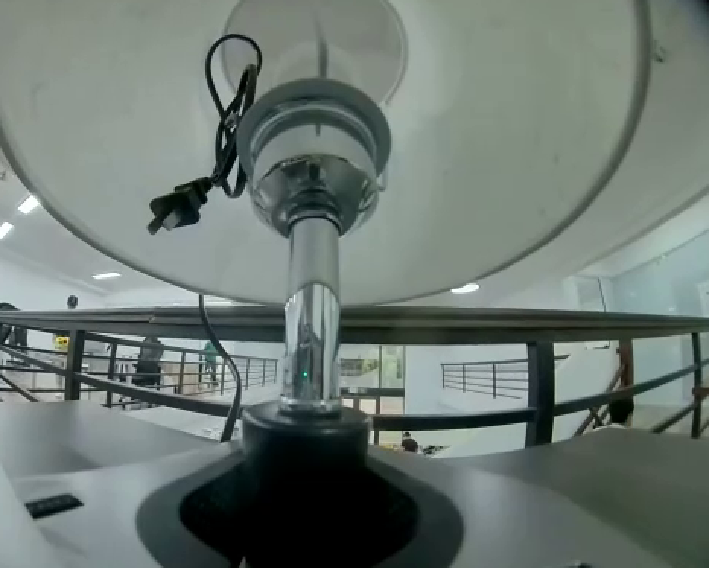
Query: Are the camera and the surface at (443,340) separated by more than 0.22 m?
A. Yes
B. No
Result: A.
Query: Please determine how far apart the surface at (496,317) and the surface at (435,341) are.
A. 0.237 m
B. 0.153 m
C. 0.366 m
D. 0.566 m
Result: B.
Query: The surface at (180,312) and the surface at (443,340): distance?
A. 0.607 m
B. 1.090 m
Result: A.
